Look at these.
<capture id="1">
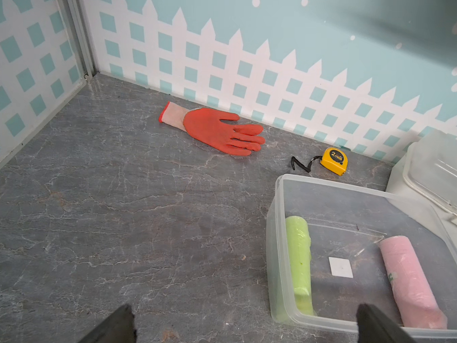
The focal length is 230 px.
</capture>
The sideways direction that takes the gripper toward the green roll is right.
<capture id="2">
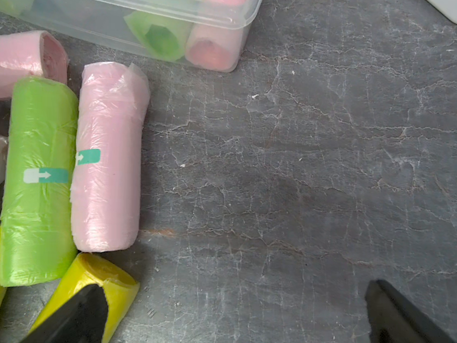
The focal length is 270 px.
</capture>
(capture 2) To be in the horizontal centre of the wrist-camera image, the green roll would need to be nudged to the right.
